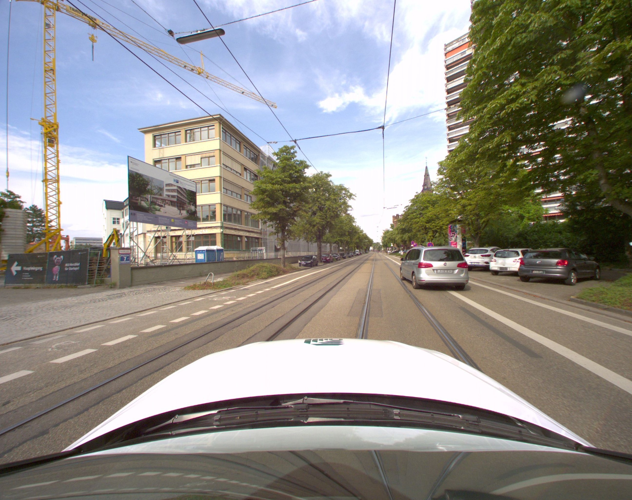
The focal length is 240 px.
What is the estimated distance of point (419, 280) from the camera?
8.55m

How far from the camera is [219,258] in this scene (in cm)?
2088

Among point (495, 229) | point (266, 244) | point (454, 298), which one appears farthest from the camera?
point (266, 244)

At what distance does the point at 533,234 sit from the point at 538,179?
1174cm

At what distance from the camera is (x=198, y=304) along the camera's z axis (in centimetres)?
783

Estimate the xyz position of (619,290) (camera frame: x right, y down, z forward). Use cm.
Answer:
(764, 106, 605)

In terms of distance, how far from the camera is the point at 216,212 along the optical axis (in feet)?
110

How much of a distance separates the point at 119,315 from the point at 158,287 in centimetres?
565

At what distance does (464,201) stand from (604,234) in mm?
7223

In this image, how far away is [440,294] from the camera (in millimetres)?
7981

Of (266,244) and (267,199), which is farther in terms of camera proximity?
(266,244)

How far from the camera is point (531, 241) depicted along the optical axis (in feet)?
64.2

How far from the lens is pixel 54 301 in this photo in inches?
348

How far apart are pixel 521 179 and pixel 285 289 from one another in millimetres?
12712

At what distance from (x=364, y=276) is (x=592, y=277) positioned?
1003 cm

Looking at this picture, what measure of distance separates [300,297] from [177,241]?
137 feet

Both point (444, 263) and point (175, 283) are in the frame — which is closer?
point (444, 263)

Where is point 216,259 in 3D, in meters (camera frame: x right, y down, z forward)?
(-8.96, 0.88, 20.31)

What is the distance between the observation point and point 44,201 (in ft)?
86.2

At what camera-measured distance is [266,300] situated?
7851 millimetres

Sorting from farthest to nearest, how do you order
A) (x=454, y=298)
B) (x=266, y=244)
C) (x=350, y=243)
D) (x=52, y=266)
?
(x=350, y=243) > (x=266, y=244) > (x=52, y=266) > (x=454, y=298)

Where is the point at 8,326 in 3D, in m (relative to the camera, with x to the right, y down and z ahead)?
(-7.88, 1.93, 5.98)

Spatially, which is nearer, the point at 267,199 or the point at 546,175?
the point at 546,175
